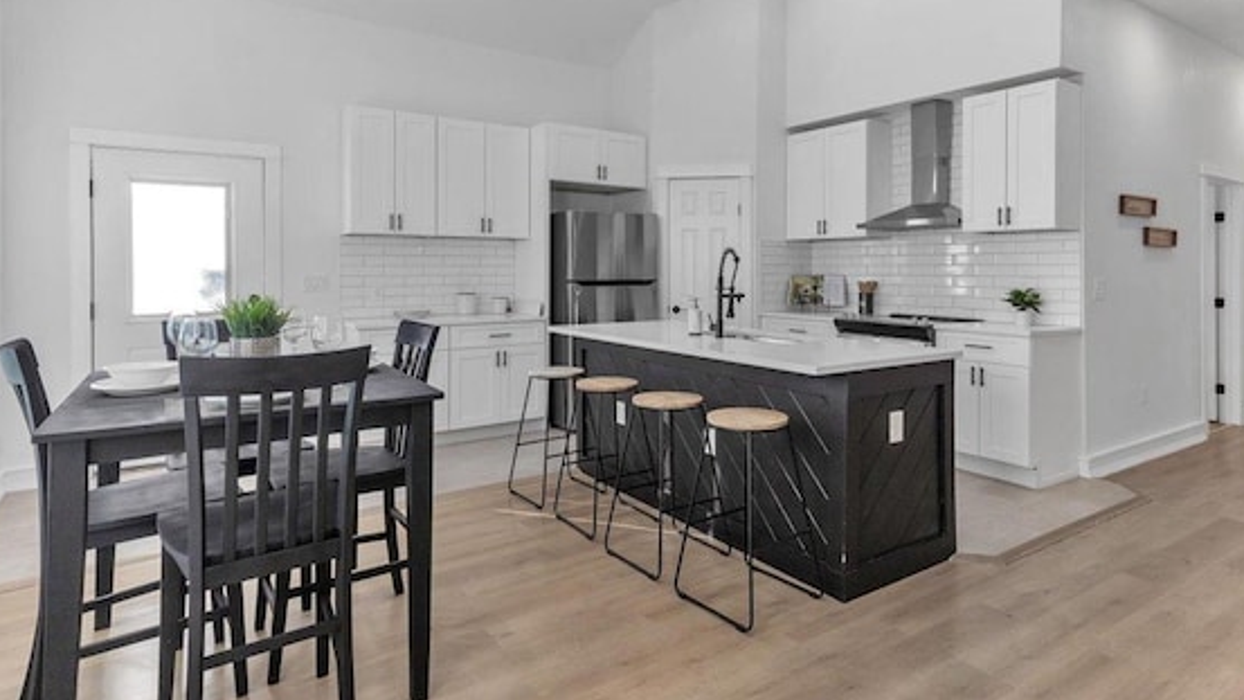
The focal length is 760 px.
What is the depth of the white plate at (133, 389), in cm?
240.4
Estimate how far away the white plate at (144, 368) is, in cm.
249.2
